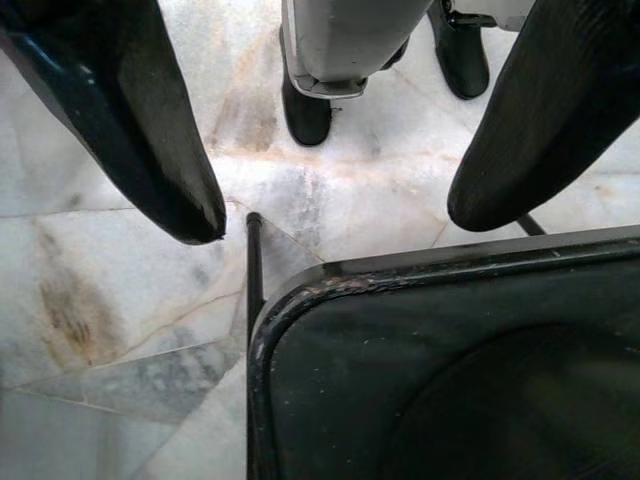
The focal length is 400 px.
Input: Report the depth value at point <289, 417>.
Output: 9.8 inches.
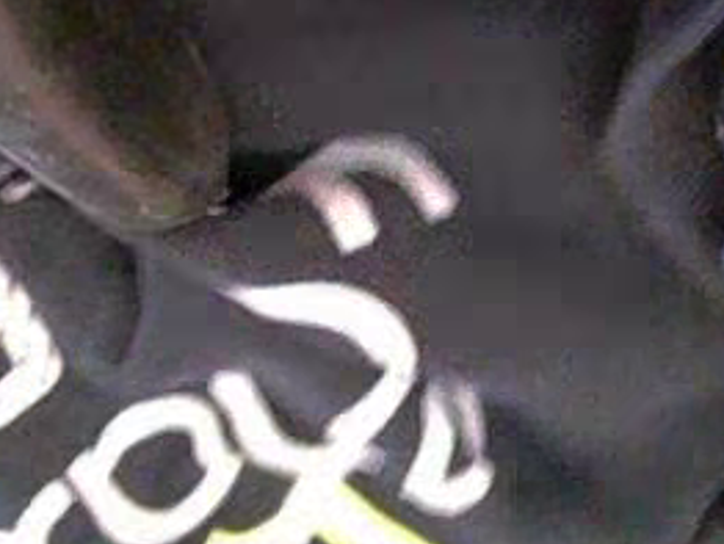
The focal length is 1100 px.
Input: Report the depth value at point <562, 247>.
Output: 4.6 inches.
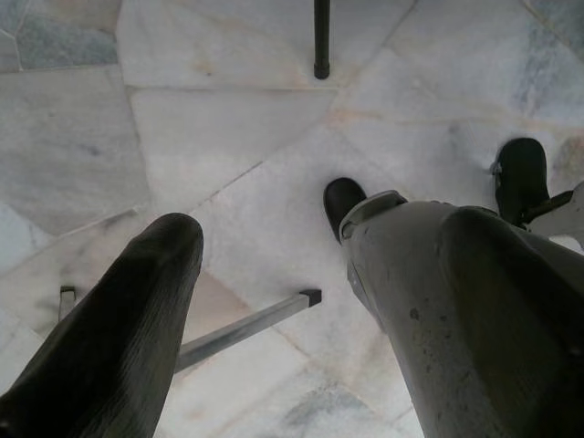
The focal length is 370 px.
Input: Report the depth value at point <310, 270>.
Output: 23.7 inches.
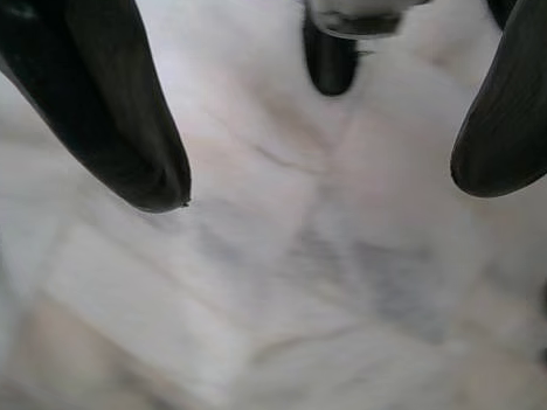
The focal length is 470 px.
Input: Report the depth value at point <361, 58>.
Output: 24.2 inches.
